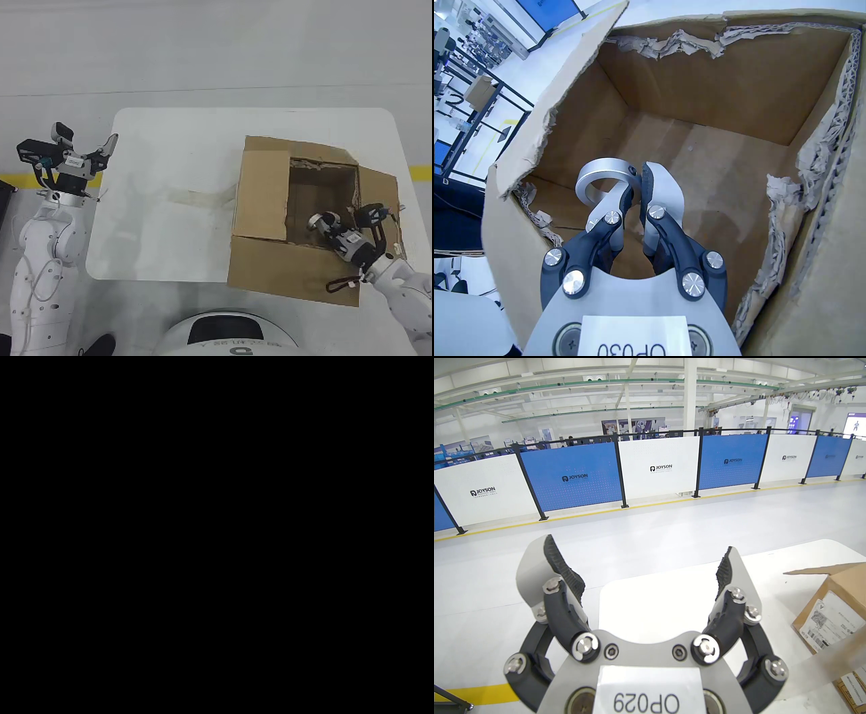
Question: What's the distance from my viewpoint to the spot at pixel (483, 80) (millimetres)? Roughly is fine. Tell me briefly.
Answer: 1016 millimetres or so.

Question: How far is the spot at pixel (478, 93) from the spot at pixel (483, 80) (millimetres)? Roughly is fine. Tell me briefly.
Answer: About 97 millimetres apart.

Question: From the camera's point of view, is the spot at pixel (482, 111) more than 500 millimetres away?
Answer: Yes.

